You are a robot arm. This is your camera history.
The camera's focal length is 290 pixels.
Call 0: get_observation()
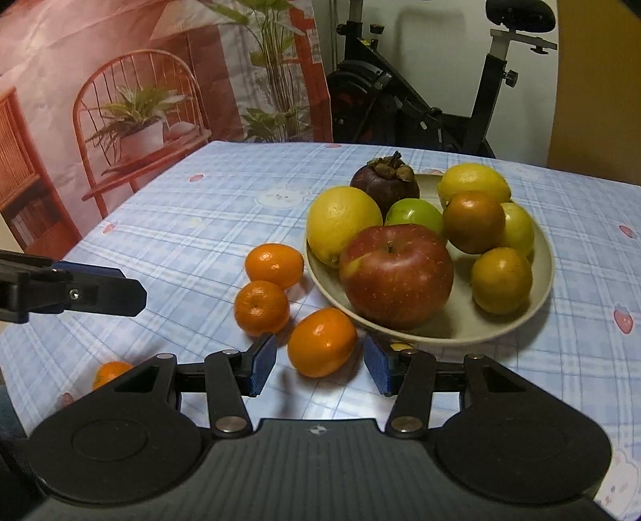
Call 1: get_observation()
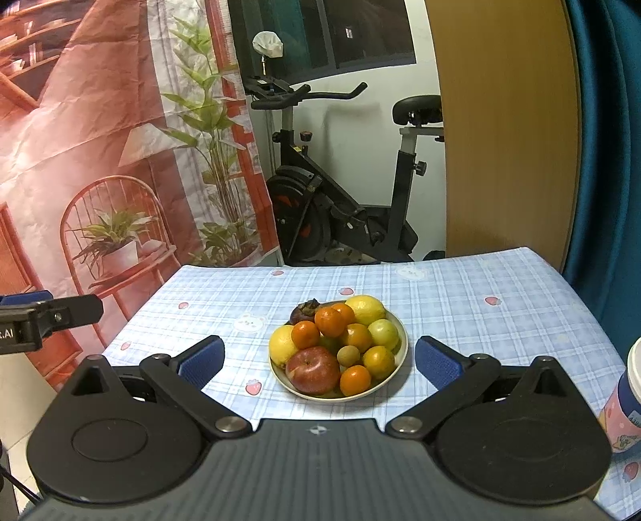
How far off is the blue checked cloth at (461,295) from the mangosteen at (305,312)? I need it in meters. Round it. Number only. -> 0.27
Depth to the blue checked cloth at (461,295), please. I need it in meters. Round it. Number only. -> 0.48
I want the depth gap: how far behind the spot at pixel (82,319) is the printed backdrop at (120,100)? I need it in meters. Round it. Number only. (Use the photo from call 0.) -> 0.39
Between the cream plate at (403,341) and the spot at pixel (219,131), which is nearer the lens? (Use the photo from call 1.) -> cream plate at (403,341)
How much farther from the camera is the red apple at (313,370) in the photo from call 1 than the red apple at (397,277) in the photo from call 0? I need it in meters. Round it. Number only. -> 0.19
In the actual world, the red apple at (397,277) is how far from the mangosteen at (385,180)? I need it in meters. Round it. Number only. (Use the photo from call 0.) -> 0.11
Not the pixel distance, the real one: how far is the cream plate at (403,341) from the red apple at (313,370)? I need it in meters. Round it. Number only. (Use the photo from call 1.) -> 0.14
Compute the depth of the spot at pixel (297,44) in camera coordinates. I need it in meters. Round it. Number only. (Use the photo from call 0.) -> 0.87
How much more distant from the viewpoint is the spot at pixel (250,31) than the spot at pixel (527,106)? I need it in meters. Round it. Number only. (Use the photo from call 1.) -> 1.01
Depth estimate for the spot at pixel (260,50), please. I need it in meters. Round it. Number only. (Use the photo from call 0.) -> 0.81
